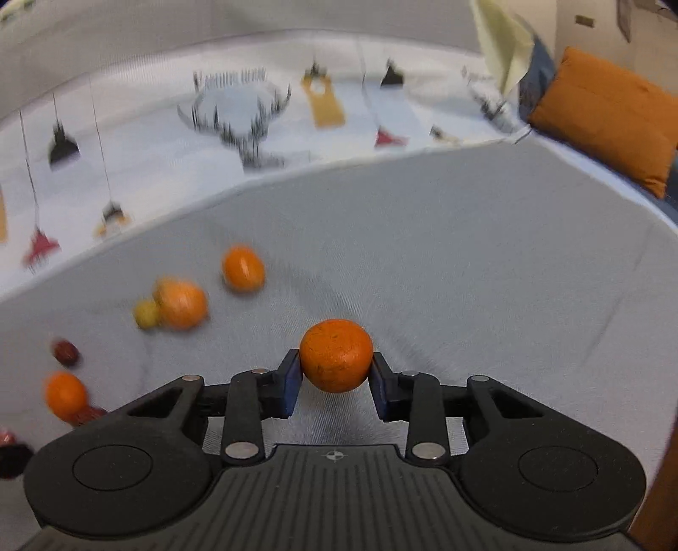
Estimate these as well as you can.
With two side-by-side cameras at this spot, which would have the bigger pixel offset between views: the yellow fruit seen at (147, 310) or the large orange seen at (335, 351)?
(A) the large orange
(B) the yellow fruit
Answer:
A
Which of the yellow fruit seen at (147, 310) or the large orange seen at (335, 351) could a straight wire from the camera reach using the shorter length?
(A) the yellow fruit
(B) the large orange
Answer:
B
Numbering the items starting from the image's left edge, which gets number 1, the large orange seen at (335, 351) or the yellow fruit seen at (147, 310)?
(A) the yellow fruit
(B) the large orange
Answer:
A
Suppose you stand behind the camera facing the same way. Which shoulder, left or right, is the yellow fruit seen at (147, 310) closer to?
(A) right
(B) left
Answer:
B
